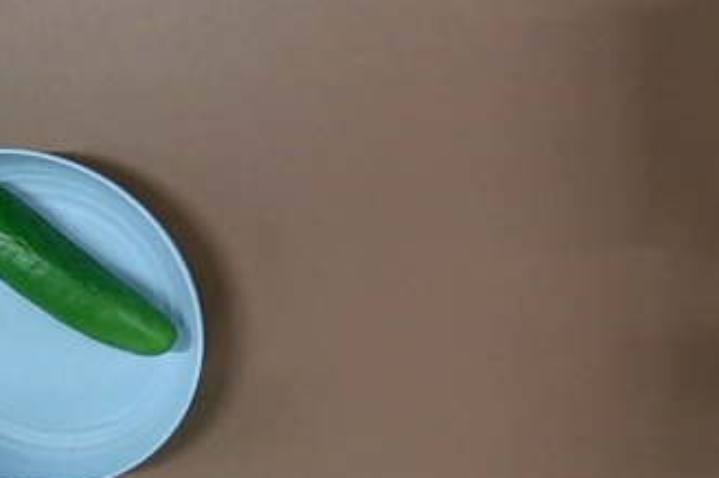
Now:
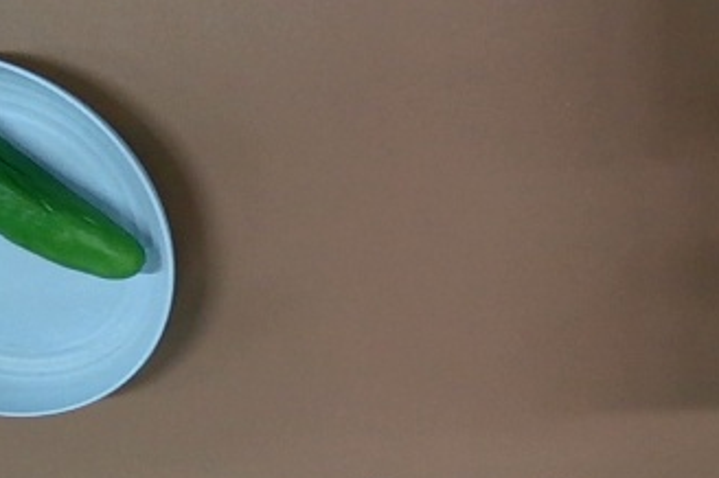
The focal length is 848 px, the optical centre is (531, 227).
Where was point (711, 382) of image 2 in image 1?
[700, 453]
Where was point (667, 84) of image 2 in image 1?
[650, 175]
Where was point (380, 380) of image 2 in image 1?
[389, 454]
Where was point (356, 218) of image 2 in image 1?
[370, 299]
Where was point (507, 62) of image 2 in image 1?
[507, 157]
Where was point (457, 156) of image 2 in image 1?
[462, 242]
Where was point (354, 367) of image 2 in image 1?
[365, 441]
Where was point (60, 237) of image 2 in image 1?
[102, 316]
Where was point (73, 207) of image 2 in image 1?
[115, 288]
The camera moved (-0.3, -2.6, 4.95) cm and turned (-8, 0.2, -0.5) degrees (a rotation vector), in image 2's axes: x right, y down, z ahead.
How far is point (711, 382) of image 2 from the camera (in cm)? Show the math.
Match in image 1: (700, 453)
Lens distortion: small
Without the rotation = (700, 453) rotated by (8, -0.2, 0.5) degrees = (691, 331)
Parallax in y = 331 − 382 = -51 px
Pixels from centre = 331 − 227 = 104 px
Depth = (focal length × move down − pixels from centre × move ahead) / parallax = (848 × (-2.6) − 104 × 4.95) / (-51) = (-2204.8 − 514.8) / (-51) = -2719.6 / (-51) = 53.3 cm
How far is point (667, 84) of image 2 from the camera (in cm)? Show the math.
Match in image 1: (650, 175)
Lens distortion: small
Without the rotation = (650, 175) rotated by (8, -0.2, 0.5) degrees = (650, 55)
Parallax in y = 55 − 84 = -29 px
Pixels from centre = 55 − 227 = -172 px
Depth = (focal length × move down − pixels from centre × move ahead) / parallax = (848 × (-2.6) − (-172) × 4.95) / (-29) = (-2204.8 − (-851.4)) / (-29) = -1353.4 / (-29) = 46.7 cm
